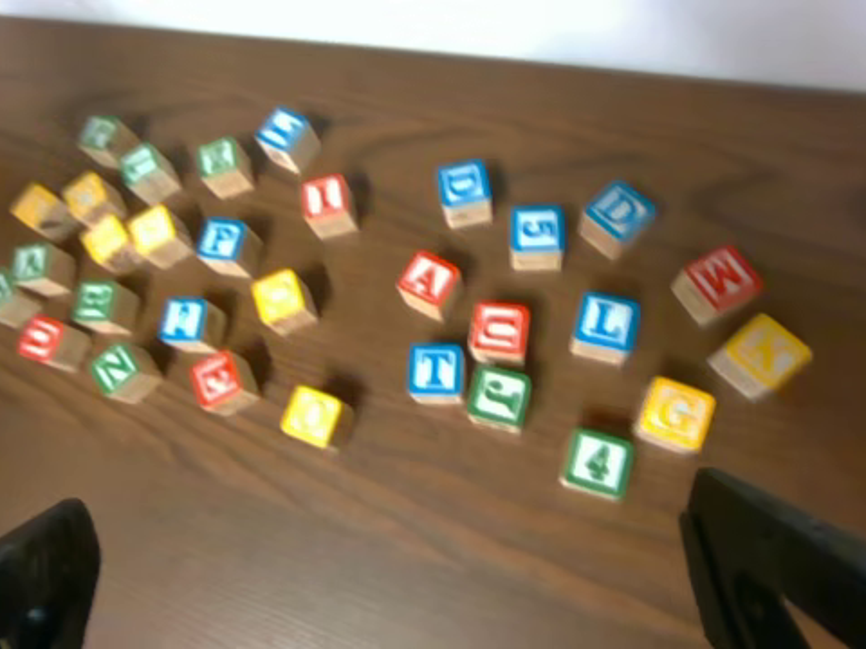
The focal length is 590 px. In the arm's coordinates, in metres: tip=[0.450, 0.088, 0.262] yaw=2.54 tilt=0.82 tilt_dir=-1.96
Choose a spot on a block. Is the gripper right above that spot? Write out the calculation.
Block: at (764, 354)
Spot straight below the gripper: (478, 546)
Error right in the image: about 0.156 m
Error up in the image: about 0.096 m
Image right, in the arm's axes = (cos(yaw), sin(yaw)) = (cos(2.54), sin(2.54)) = (-0.824, 0.566)
Image up, in the arm's axes = (-sin(yaw), cos(yaw)) = (-0.566, -0.824)
Move = error right * image right + error up * image up = 0.156 * (-0.824, 0.566) + 0.096 * (-0.566, -0.824) = (-0.183, 0.009) m
Target = tip + move = (0.450, 0.088) + (-0.183, 0.009) = (0.267, 0.097) m
Distance to move = sqrt((-0.183)^2 + 0.009^2) = 0.183 m
Lined up (within 0.02 m)? 0.183 >= 0.02, so no
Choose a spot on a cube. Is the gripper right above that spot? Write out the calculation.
Cube: at (672, 426)
Spot straight below the gripper: (478, 546)
Error right in the image: about 0.106 m
Error up in the image: about 0.061 m
Image right, in the arm's axes = (cos(yaw), sin(yaw)) = (cos(2.54), sin(2.54)) = (-0.824, 0.566)
Image up, in the arm's axes = (-sin(yaw), cos(yaw)) = (-0.566, -0.824)
Move = error right * image right + error up * image up = 0.106 * (-0.824, 0.566) + 0.061 * (-0.566, -0.824) = (-0.122, 0.010) m
Target = tip + move = (0.450, 0.088) + (-0.122, 0.010) = (0.328, 0.098) m
Distance to move = sqrt((-0.122)^2 + 0.010^2) = 0.122 m
Lined up (within 0.02 m)? 0.122 >= 0.02, so no
